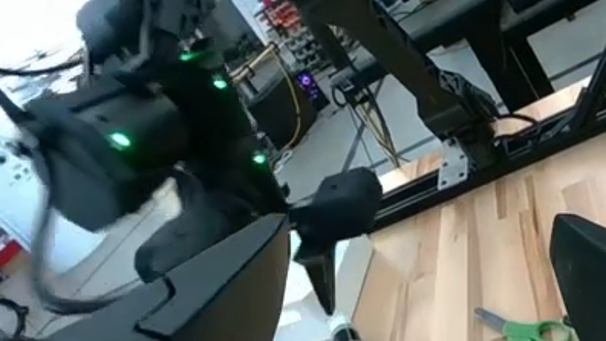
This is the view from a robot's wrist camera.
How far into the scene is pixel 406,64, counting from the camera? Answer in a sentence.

Relative to the camera, pixel 406,64 sits at a depth of 60.2 centimeters.

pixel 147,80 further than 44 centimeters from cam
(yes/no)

No

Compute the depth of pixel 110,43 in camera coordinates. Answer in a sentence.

Along the camera's viewing axis, pixel 110,43 is 33.5 centimeters out.

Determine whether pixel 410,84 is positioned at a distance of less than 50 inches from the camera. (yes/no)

Yes

